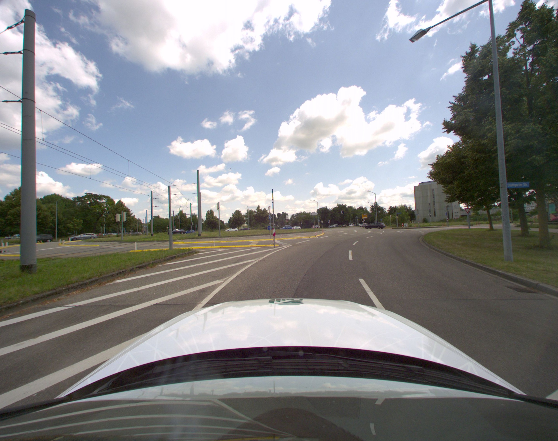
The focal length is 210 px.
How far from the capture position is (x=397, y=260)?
332 inches

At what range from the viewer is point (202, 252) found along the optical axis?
11489 millimetres

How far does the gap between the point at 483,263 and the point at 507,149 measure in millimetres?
5231

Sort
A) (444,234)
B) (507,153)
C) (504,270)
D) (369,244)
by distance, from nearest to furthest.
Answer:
(504,270), (507,153), (369,244), (444,234)

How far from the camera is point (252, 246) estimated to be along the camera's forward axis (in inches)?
561

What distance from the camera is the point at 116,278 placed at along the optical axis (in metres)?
6.06

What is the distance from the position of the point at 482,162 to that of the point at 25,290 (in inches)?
702

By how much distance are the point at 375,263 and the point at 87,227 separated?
95079mm

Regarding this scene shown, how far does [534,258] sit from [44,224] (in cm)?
7493

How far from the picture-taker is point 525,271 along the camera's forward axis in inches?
231

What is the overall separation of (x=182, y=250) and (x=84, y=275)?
535 centimetres

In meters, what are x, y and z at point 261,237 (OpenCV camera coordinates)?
(-2.31, 1.99, 22.57)

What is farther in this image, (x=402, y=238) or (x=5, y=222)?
(x=5, y=222)

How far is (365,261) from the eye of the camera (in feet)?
27.8

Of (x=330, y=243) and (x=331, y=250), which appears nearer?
(x=331, y=250)

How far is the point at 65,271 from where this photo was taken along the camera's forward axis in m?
6.24

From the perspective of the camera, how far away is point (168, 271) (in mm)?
6946

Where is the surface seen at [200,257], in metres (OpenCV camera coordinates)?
(-3.88, 1.77, 9.78)

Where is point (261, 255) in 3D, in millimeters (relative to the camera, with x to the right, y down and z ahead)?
(-1054, 1758, 10172)

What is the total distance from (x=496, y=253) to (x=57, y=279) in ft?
50.4

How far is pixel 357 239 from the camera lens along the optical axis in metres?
18.3

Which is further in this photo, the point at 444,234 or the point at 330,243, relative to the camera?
the point at 444,234

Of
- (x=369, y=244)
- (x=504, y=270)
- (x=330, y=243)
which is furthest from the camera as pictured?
(x=330, y=243)
